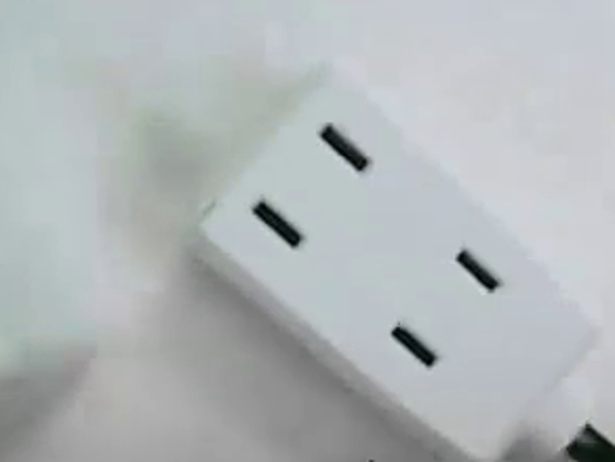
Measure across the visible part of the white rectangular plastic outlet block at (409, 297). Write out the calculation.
Actual span ≈ 5.9 cm
Edge pixels: (251, 148), (566, 444)
Span in pixels = sqrt((566 - 251)^2 + (444 - 148)^2) = 432 px
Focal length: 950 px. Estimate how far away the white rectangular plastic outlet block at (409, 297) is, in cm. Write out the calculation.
Distance from the camera = focal length * actual span / span in pixels = 950 * 5.9 / 432 = 13.0 cm
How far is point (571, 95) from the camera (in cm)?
14.5
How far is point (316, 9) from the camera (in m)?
0.14
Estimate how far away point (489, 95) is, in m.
0.14
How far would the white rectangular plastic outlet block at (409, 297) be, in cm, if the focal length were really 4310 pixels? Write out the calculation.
Distance from the camera = focal length * actual span / span in pixels = 4310 * 5.9 / 432 = 58.9 cm
